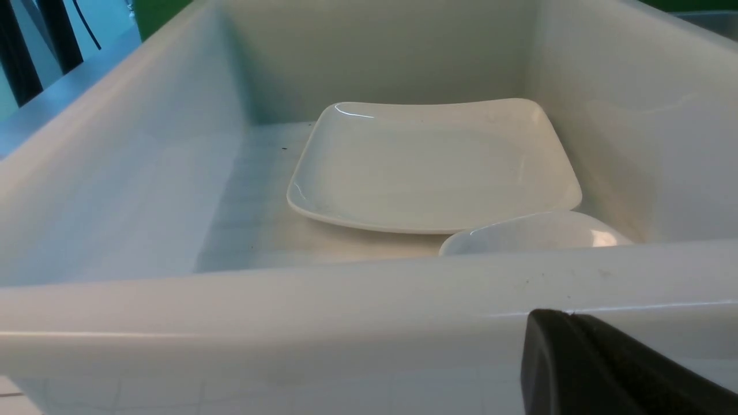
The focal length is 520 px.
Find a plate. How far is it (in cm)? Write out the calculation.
Location: (411, 169)
Edge pixels: (295, 170), (569, 164)
Size in pixels = √((569 - 295)² + (170 - 164)²) = 274 px
True size ≈ 25.2 cm
Distance from the camera = focal length × true size / size in pixels = 520 × 25.2 / 274 = 47.8 cm
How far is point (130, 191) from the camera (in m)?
0.32
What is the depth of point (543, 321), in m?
0.11
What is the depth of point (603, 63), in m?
0.44
